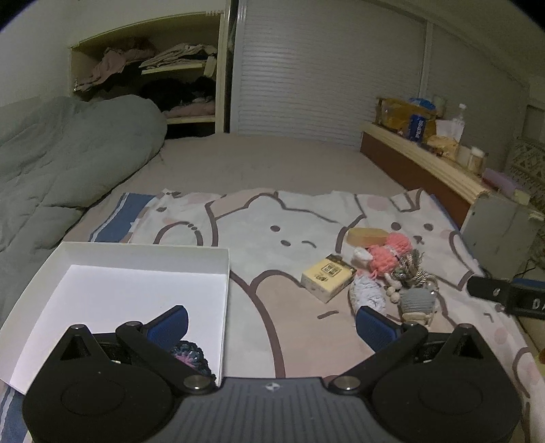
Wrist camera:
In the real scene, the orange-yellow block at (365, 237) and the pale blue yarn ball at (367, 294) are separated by 0.161 m, point to point.
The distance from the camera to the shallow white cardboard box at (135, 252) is 0.361 m.
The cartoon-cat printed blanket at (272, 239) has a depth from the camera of 0.464 m.
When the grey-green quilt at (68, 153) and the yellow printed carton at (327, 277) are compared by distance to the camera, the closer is the yellow printed carton.
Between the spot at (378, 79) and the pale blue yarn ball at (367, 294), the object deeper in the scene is the spot at (378, 79).
